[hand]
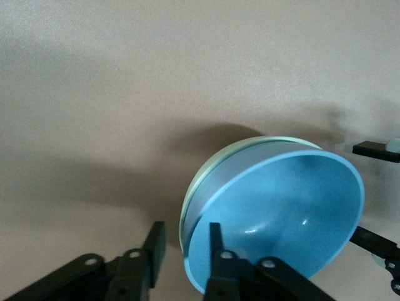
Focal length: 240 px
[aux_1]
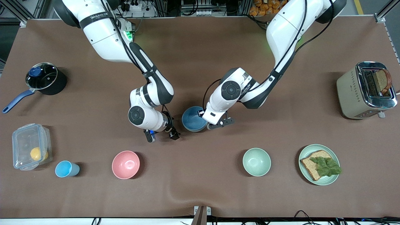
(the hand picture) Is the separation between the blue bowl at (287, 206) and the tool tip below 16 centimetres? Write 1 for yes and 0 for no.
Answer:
1
